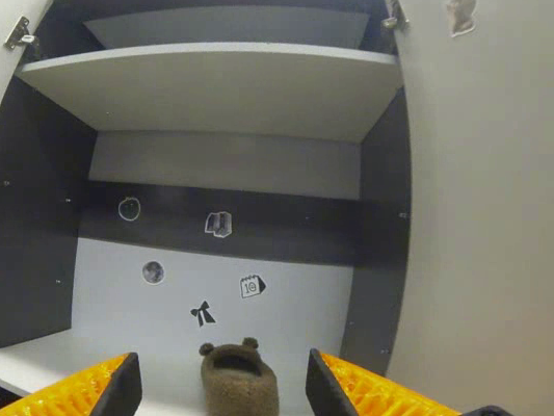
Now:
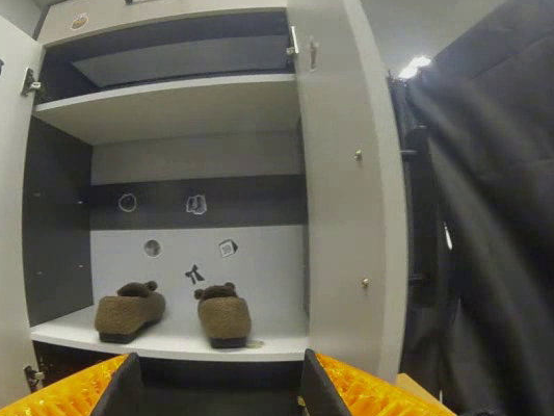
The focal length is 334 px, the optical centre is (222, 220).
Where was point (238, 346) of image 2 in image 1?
out of view
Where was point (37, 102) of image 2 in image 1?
[26, 60]
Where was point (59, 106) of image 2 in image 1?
[55, 65]
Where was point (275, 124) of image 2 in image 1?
[343, 127]
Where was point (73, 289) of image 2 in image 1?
[43, 310]
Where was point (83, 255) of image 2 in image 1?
[64, 268]
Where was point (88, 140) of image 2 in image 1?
[92, 123]
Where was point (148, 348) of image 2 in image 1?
out of view
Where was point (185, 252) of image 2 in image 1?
[195, 283]
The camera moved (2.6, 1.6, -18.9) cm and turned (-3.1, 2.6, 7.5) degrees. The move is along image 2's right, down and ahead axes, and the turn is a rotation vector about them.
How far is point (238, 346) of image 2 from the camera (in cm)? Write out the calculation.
Same point in image 1: out of view, so can't triangulate
Estimated depth ≈ 46.6 cm
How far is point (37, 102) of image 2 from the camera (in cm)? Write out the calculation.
Same point in image 1: (26, 60)
Lens distortion: too large to triangulate
Estimated depth ≈ 53.2 cm
